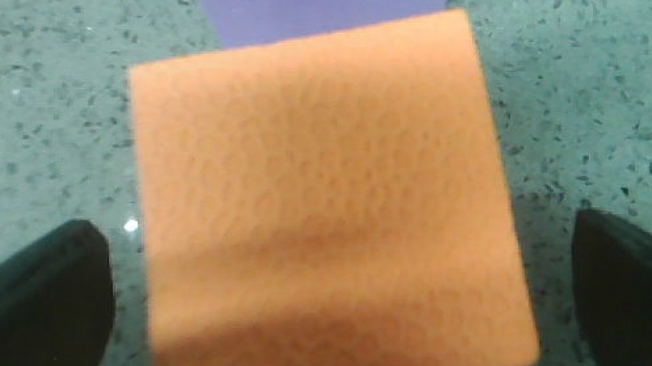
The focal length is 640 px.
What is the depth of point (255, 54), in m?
0.114
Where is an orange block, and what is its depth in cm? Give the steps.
Pixel: (332, 252)
Endpoints: (145, 250), (506, 187)
Apparent size = √((506 - 145)² + (250 - 187)²) = 366 px
Real size ≈ 5.8 cm
Depth = focal length × real size / apparent size = 640 × 5.8 / 366 = 10.1 cm
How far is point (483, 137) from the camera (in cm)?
10.4
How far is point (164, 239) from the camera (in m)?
0.103
